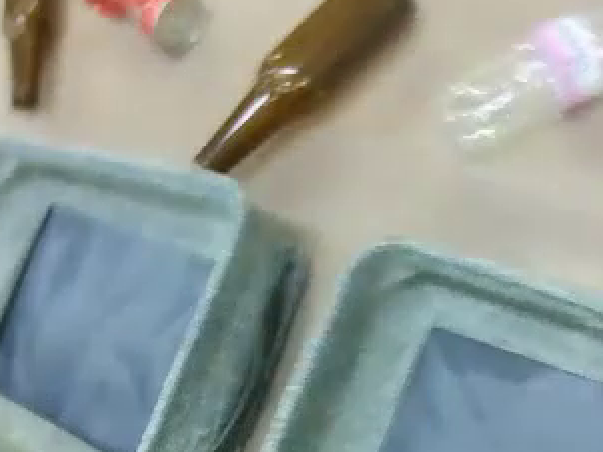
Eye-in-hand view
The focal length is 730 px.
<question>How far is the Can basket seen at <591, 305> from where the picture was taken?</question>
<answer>346 mm</answer>
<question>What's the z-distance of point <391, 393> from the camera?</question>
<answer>442 mm</answer>
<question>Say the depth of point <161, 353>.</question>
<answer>518 mm</answer>
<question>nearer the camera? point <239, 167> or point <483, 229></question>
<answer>point <483, 229></answer>
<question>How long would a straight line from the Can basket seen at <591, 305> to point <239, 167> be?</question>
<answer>293 mm</answer>
